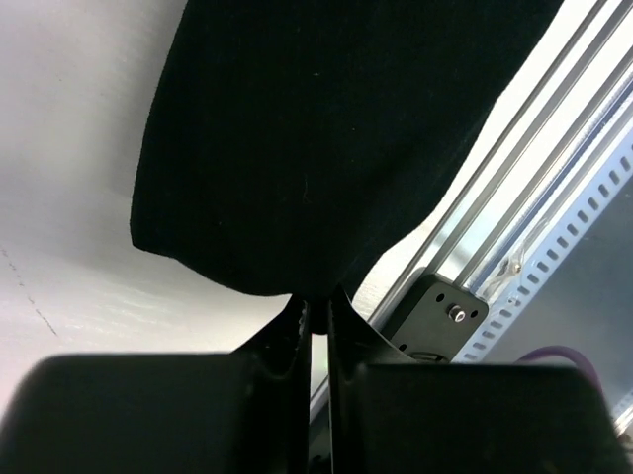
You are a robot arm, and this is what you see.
Along the camera's viewing axis, the spot at (481, 288) is 263 mm out.
Measured from the camera, the spot at (430, 269) is 238 mm away.
In camera coordinates, the spot at (213, 206) has a depth of 127 mm.
Seen from the camera, the spot at (47, 64) lies at a depth of 121 mm.
The distance from the spot at (430, 269) to the spot at (213, 206) is 153 mm.
